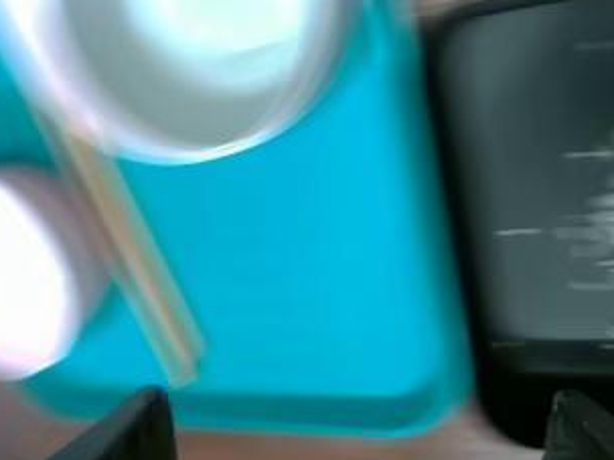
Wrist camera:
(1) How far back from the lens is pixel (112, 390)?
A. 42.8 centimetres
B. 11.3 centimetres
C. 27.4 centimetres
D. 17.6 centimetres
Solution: A
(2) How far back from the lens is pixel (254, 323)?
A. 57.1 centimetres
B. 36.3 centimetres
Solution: B
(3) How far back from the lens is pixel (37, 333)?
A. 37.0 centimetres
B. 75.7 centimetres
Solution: A
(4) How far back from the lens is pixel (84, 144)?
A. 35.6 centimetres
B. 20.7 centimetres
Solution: A
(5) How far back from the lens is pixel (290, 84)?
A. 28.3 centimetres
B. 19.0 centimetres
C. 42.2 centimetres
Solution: A
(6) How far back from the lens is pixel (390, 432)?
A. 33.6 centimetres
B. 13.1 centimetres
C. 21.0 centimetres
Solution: A
